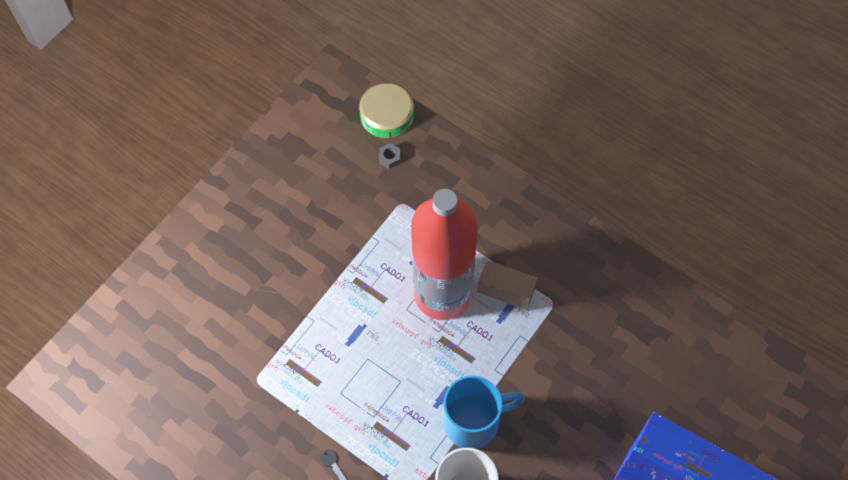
- depth of the point at (x=461, y=463): 1.58 metres
- the nut at pixel (x=387, y=150) → the key at pixel (x=331, y=462) length: 0.50 metres
- farther of the point at (x=568, y=93) and the key at pixel (x=331, y=462): The point at (x=568, y=93)
- distance the box at pixel (x=507, y=285) to the mug at pixel (x=475, y=410): 0.19 metres
- the nut at pixel (x=387, y=150) distance to camera: 1.81 metres
- depth at the point at (x=589, y=183): 2.69 metres
- viewer distance to the point at (x=395, y=154): 1.82 metres
- sensor-to-point at (x=427, y=306) distance: 1.67 metres
